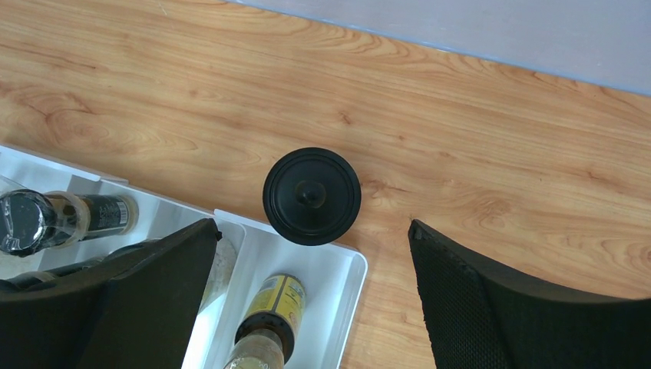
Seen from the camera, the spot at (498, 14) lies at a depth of 25.9 centimetres.
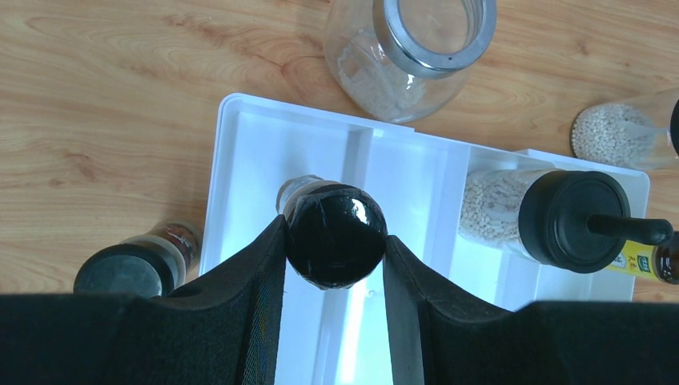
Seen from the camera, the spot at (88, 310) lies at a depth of 3.3 centimetres.
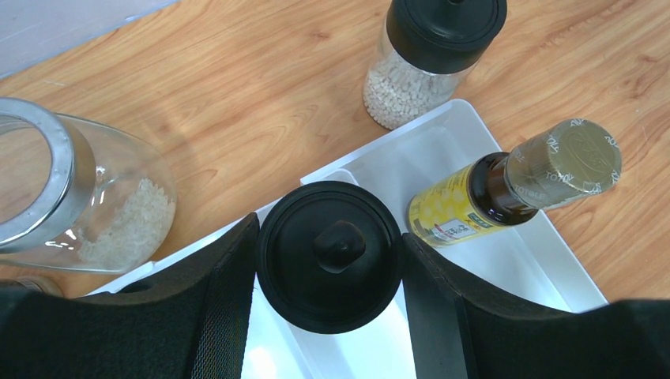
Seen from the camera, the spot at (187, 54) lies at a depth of 27.7 centimetres.
